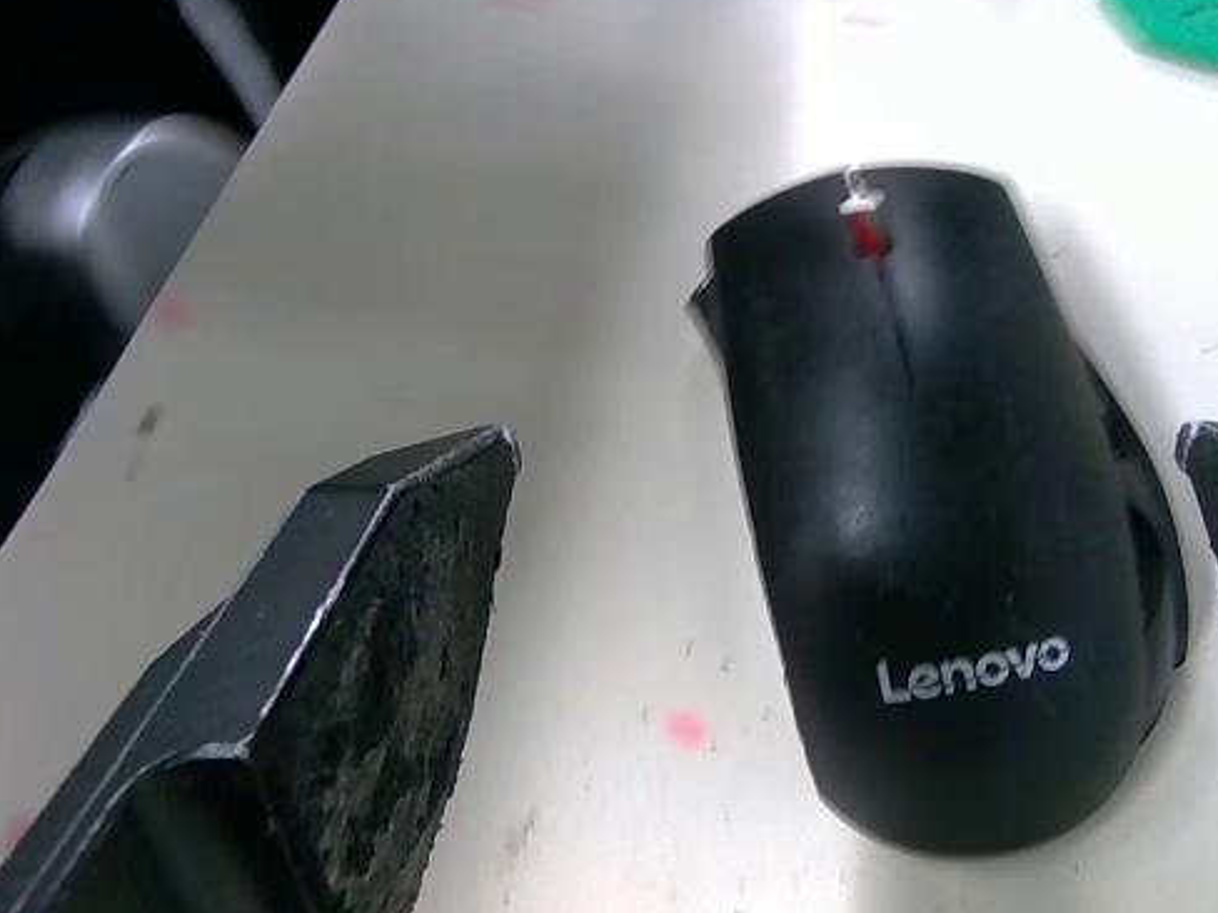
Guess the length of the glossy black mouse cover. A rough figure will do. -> 0.12 m.
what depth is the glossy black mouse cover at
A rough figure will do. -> 0.14 m.
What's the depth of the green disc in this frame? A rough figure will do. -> 0.25 m.
